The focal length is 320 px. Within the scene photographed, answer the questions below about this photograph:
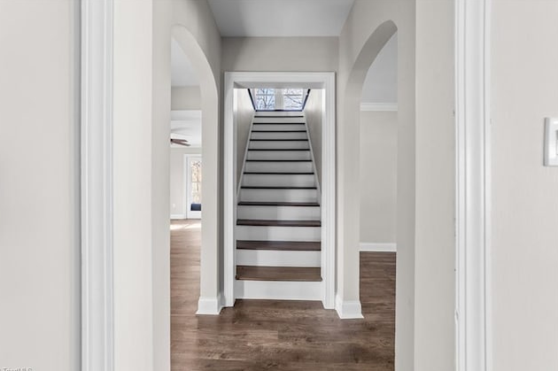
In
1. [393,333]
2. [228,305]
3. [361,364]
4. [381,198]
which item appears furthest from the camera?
[381,198]

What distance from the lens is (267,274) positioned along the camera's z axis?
296 cm

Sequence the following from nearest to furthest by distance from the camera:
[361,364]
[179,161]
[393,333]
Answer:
[361,364] < [393,333] < [179,161]

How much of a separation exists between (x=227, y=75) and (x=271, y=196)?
1686mm

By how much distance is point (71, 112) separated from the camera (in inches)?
32.2

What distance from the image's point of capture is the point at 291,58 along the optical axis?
284cm

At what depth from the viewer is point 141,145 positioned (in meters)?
1.03

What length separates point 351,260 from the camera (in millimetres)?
2618

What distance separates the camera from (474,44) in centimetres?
74

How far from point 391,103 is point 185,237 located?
14.7ft

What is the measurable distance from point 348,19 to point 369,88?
75.0 inches

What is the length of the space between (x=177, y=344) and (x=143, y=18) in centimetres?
195

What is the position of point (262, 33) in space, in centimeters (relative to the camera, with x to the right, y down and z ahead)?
(-14, -131, 275)

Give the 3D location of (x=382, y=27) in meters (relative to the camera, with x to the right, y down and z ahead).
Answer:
(0.55, -0.84, 1.72)

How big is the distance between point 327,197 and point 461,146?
207cm

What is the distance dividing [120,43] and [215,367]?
1.76 m

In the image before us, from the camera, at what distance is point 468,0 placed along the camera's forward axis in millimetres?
745

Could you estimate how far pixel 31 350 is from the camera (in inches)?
29.8

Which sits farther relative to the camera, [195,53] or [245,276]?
[245,276]

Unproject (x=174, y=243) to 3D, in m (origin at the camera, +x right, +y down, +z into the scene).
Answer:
(-1.88, 1.05, 5.70)

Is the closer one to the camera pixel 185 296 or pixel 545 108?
pixel 545 108

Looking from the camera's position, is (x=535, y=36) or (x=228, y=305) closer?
(x=535, y=36)

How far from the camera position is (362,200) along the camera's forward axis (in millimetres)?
4901
